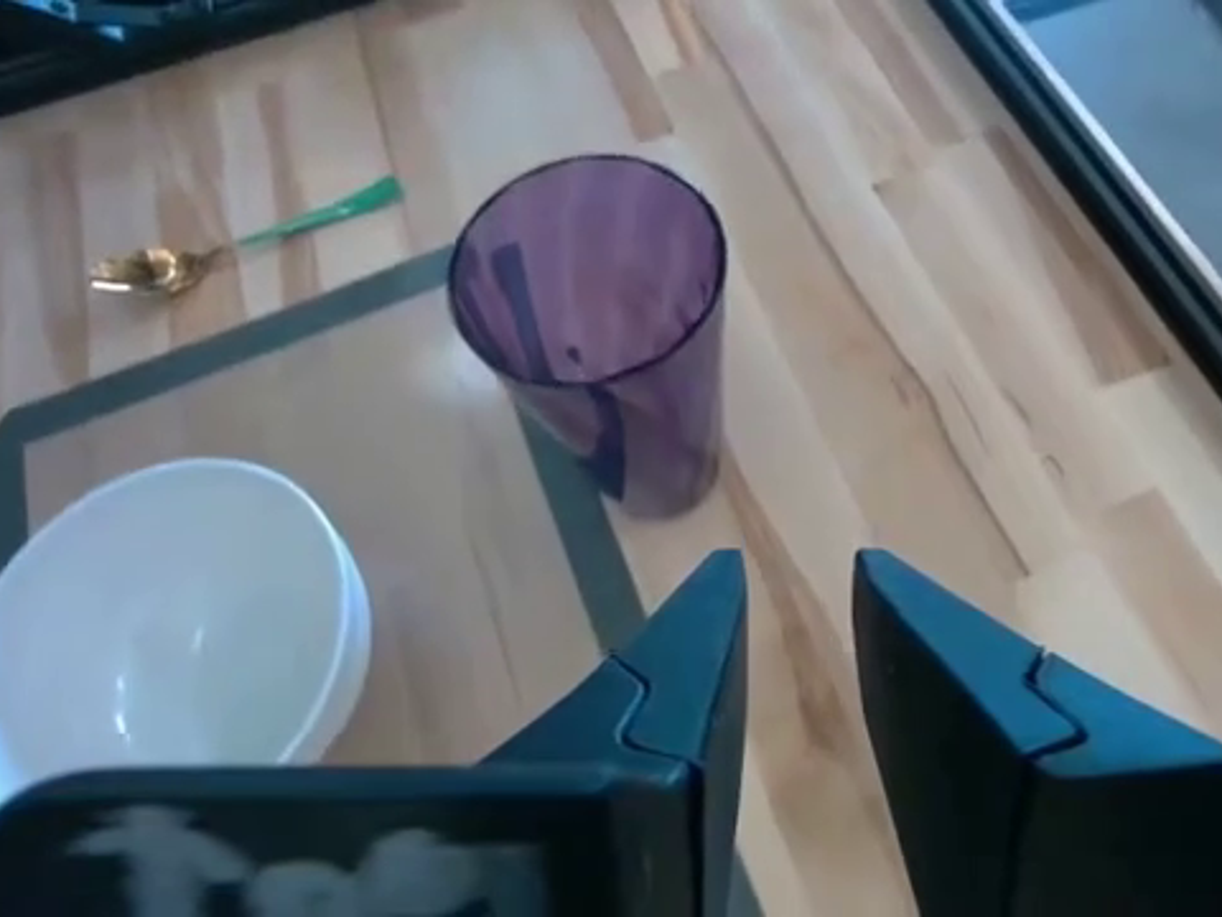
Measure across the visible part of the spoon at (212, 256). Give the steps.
Real size ≈ 15.9 cm
Edge pixels: (96, 290), (387, 205)
Size in pixels = √((387 - 96)² + (290 - 205)²) = 303 px
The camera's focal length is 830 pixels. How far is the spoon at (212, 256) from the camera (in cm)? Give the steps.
Distance = focal length · real size / size in pixels = 830 · 15.9 / 303 = 43.6 cm
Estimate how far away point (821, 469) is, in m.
0.396
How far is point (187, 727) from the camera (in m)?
0.350
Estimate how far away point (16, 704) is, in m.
0.313
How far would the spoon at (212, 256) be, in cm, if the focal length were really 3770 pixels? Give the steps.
Distance = focal length · real size / size in pixels = 3770 · 15.9 / 303 = 197.8 cm
